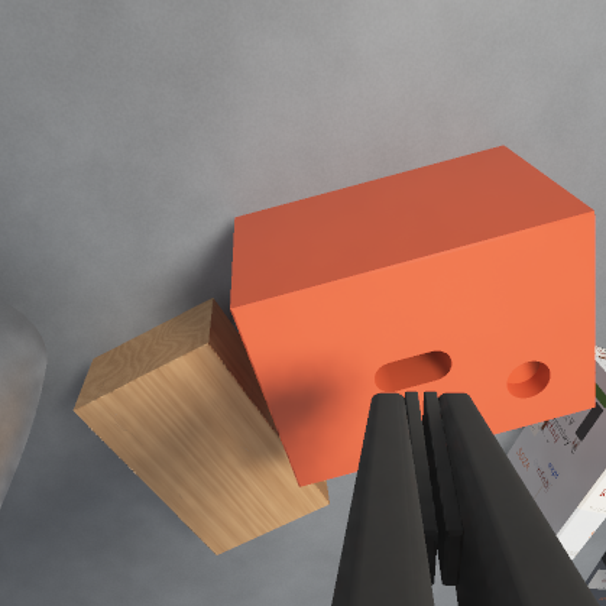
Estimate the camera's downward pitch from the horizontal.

About 62 degrees

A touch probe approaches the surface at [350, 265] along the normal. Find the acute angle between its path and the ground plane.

About 0 degrees

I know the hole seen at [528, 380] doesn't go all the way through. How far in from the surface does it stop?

About 0.007 m

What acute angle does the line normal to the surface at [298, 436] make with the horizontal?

About 90 degrees

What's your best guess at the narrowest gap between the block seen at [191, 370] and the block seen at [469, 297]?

About 0.007 m

